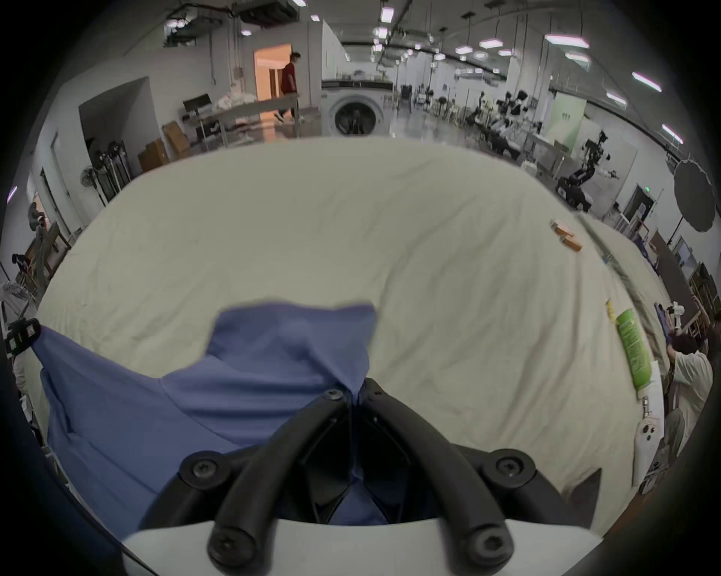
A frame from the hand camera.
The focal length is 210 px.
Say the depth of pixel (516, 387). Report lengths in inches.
Somewhere near 6 inches.
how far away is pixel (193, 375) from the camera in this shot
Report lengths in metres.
0.18 metres or so.
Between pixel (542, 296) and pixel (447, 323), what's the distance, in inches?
About 7 inches, straight-line.
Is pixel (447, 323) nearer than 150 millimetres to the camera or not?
No
